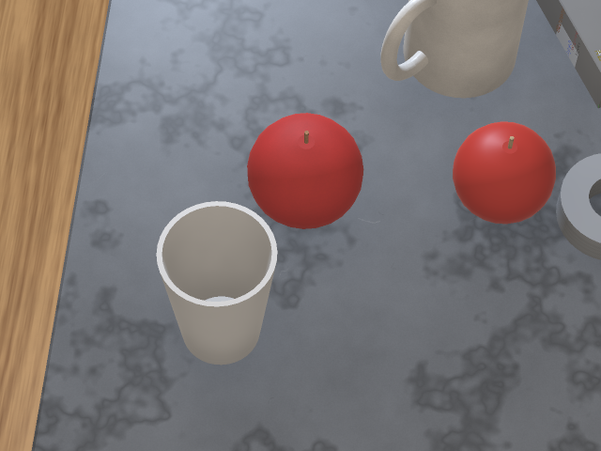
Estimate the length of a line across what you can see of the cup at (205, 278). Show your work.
True span ≈ 6.1 cm
Edge pixels: (158, 268), (267, 293)
Apparent span = √((267 − 158)² + (293 − 268)²) = 112 px
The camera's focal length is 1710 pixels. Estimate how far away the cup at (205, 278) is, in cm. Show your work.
Depth = focal length × true span / apparent span = 1710 × 6.1 / 112 = 93.1 cm
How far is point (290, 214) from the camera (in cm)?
100.2
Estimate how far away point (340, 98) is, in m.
1.089
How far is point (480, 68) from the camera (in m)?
1.064
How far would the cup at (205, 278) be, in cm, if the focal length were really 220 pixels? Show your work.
Depth = focal length × true span / apparent span = 220 × 6.1 / 112 = 12.0 cm
